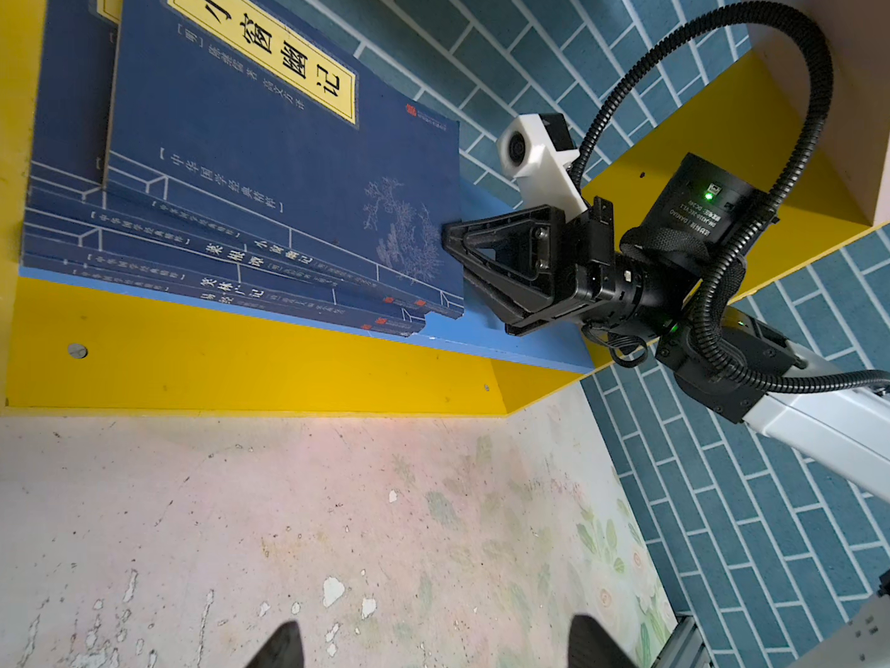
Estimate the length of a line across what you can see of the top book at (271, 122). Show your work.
Real span ≈ 19.3 cm
Edge pixels: (116, 62), (459, 196)
Span in the image = sqrt((459 - 116)^2 + (196 - 62)^2) = 368 px
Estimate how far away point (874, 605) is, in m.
0.354
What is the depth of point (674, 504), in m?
0.788
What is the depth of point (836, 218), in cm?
36.2
